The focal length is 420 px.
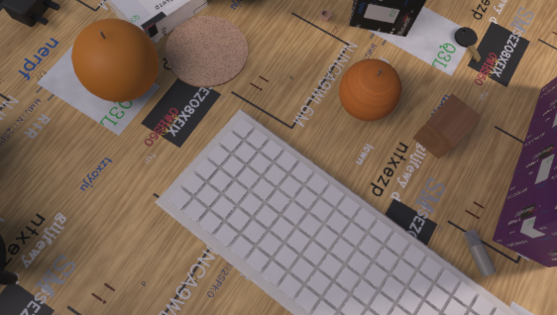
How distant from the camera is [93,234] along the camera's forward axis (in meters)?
0.400

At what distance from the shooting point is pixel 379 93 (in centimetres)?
41.0

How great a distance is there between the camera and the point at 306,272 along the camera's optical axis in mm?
383

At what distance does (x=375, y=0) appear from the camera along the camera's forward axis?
45.8 cm

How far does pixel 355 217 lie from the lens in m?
0.406

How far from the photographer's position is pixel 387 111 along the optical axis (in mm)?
424

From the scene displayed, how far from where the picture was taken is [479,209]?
433 mm

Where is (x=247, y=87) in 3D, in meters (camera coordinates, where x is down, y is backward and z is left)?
(-0.077, -0.466, 0.034)

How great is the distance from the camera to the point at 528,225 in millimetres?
369

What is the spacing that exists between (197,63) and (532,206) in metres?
0.363

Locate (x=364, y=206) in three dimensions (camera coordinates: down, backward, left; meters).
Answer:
(0.049, -0.412, -0.084)

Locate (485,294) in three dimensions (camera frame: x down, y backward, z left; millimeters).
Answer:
(129, -389, -194)

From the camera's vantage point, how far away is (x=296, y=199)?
1.335 ft
